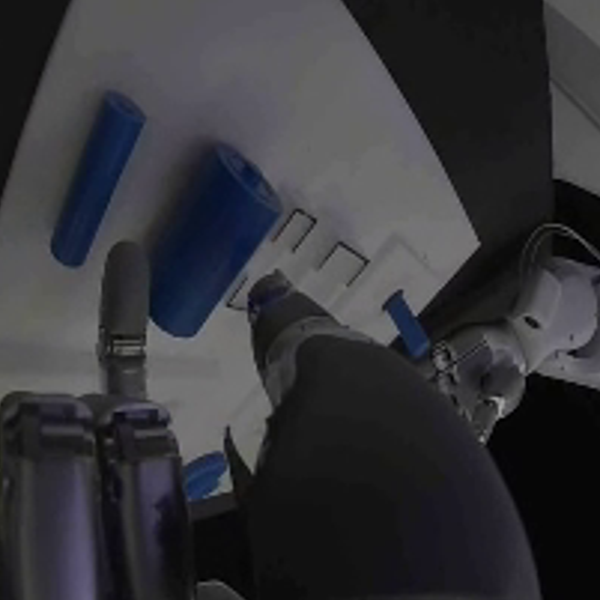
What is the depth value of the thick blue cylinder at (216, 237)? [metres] It's 0.135 m away.
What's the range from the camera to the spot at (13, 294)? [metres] Its depth is about 0.119 m.
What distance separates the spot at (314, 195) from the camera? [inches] About 7.2 in.
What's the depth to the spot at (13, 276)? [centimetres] About 11.5 cm.
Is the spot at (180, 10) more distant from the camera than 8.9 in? nope
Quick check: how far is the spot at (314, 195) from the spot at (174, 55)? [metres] Around 0.090 m.
